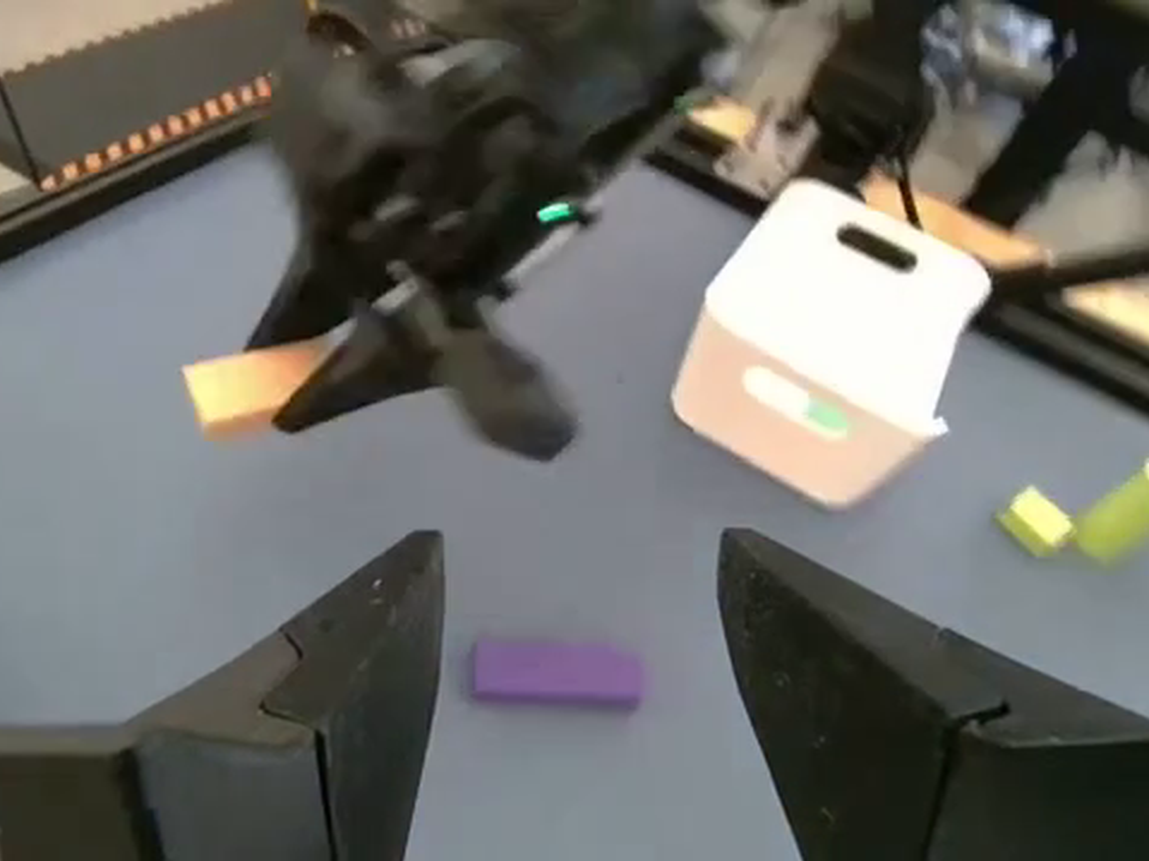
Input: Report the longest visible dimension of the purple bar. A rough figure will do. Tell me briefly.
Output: About 0.07m, I think.
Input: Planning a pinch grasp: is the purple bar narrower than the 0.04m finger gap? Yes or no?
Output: yes
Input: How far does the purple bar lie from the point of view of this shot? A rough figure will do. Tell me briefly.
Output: The camera is 0.33m from the purple bar.
